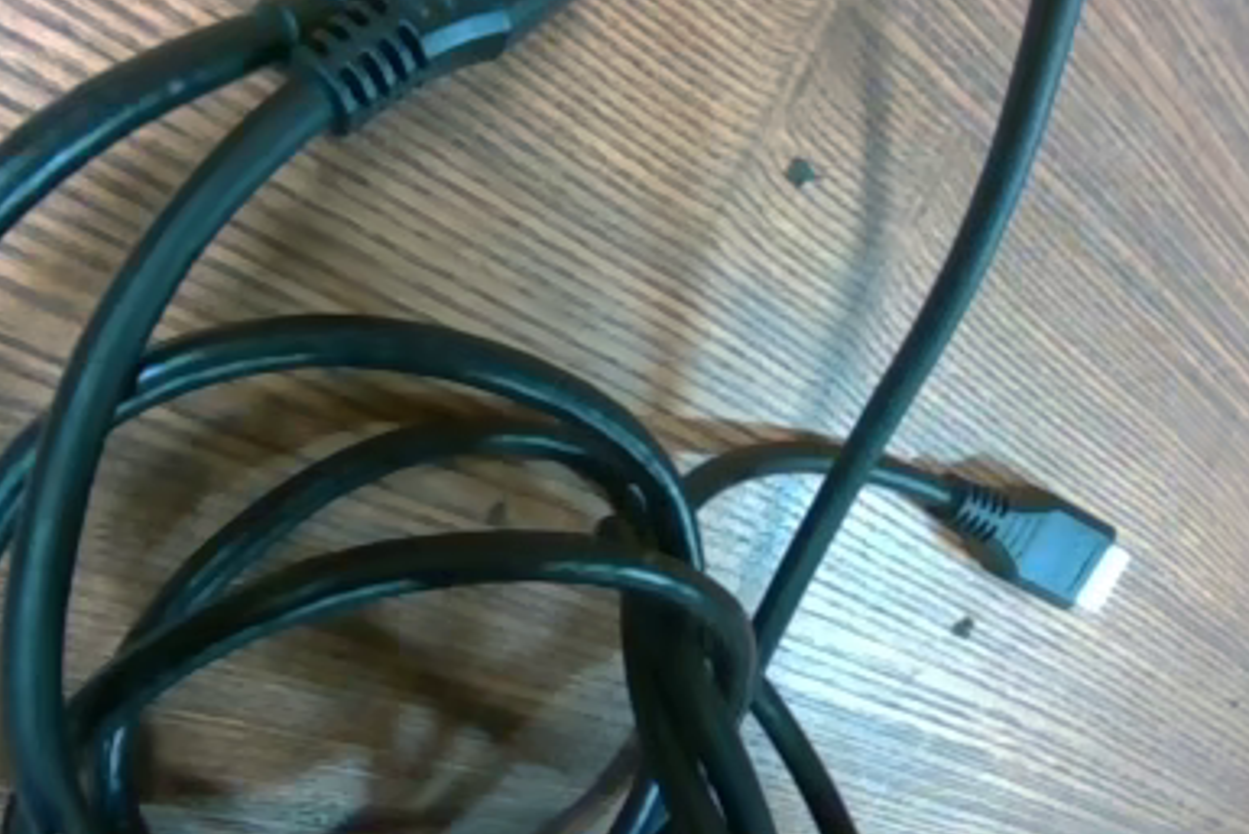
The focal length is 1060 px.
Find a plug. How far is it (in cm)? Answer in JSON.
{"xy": [1042, 543], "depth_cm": 22.4}
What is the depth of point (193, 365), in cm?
12.2
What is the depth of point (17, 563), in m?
0.101
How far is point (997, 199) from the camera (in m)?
0.174
